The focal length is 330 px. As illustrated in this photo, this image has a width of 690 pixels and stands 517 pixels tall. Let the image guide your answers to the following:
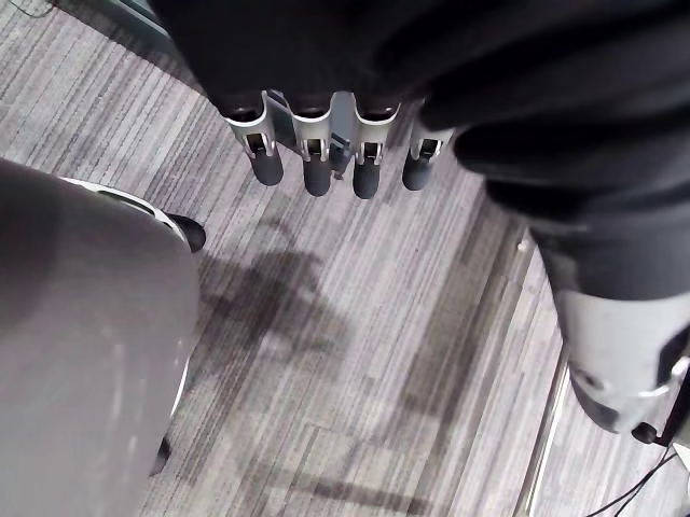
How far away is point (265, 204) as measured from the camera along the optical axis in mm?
593

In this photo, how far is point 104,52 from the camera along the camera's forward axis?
0.50 m

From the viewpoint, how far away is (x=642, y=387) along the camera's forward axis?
0.344ft

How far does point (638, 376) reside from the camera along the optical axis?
0.10 meters

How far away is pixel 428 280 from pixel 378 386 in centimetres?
24.7

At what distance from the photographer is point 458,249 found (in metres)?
0.74

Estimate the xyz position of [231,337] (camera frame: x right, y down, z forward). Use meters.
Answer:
(-0.216, 0.122, 0.575)

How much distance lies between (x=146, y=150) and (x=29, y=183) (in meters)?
0.47

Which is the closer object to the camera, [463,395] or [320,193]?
[320,193]

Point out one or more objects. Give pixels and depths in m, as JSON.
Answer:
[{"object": "carpet", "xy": [356, 355], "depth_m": 0.659}]

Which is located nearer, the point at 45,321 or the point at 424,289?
the point at 45,321

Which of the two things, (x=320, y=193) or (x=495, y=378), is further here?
(x=495, y=378)

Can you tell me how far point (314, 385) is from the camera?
0.63 metres

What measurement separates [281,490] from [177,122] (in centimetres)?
67.1

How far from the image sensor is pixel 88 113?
19.53 inches

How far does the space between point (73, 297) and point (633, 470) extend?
4.547 ft

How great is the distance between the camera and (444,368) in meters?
0.73

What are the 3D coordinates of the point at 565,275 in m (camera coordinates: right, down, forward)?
(0.056, 0.002, 0.087)
